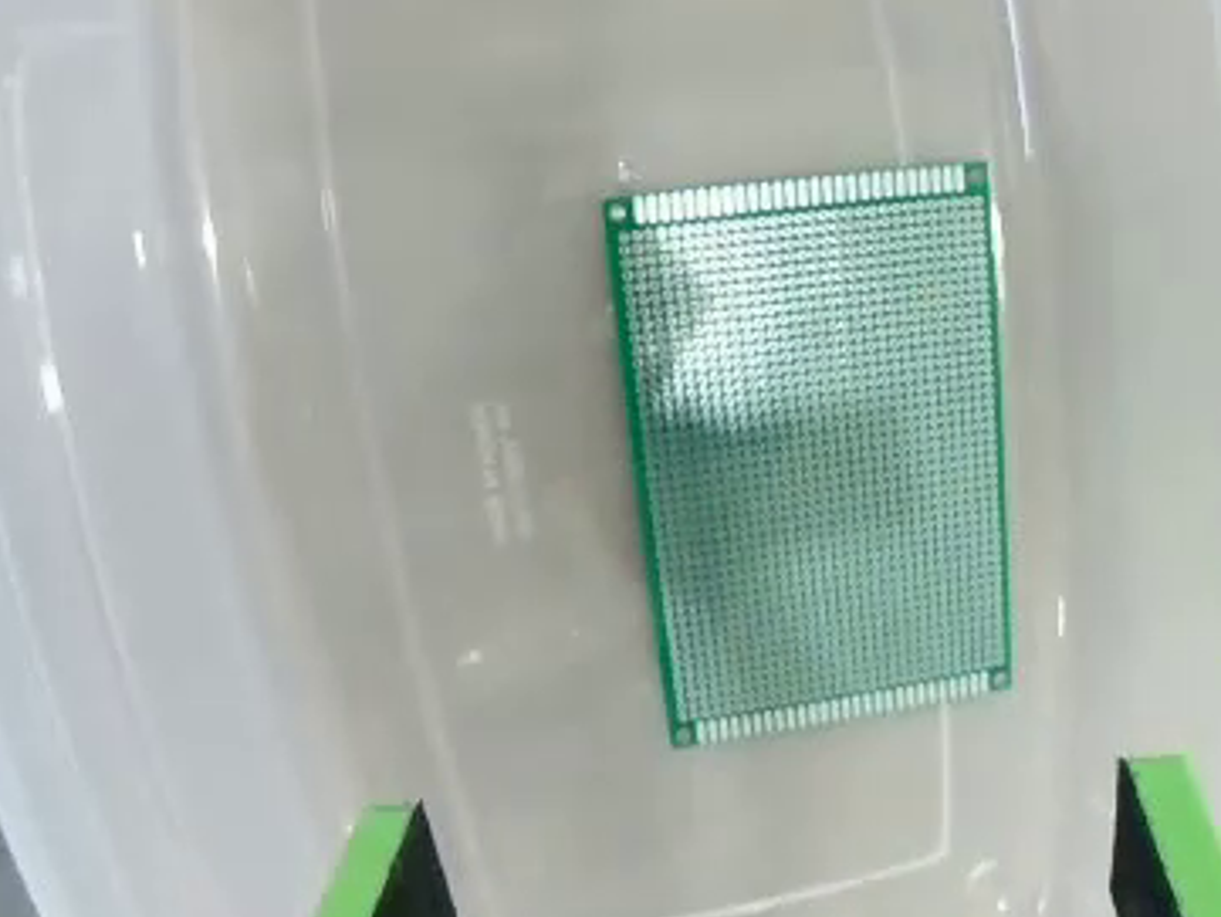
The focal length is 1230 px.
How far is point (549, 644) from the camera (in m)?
0.258
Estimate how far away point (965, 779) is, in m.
0.284
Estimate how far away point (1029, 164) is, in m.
0.250
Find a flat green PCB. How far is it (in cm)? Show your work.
Location: (810, 458)
Endpoints: (794, 181), (858, 715)
Size in pixels = √((858 − 794)² + (715 − 181)²) = 538 px
Real size ≈ 11.9 cm
Depth = focal length × real size / size in pixels = 1230 × 11.9 / 538 = 27.2 cm
